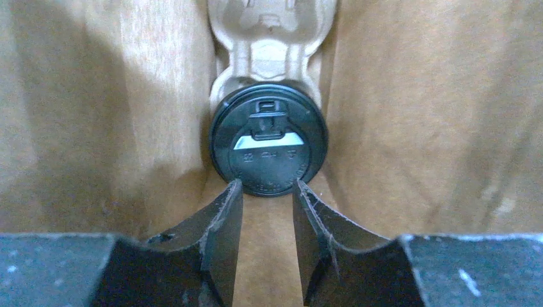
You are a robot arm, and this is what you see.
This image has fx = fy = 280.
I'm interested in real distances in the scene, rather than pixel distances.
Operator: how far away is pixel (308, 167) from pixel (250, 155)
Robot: 4.6 cm
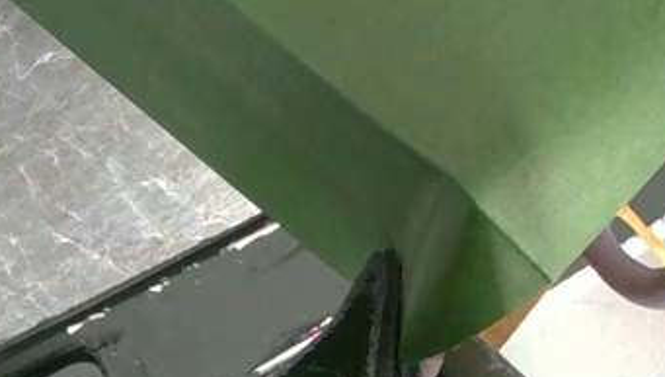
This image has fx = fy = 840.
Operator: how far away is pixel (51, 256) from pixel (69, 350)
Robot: 4.1 cm
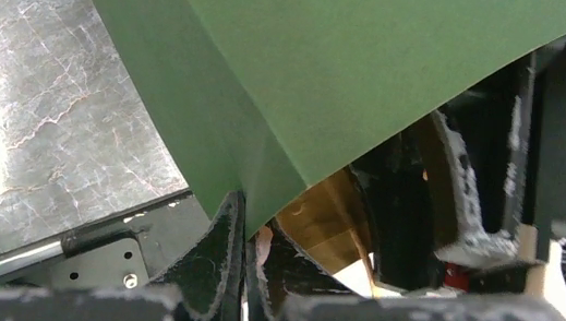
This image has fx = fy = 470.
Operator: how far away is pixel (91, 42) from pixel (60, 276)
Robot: 16.9 cm
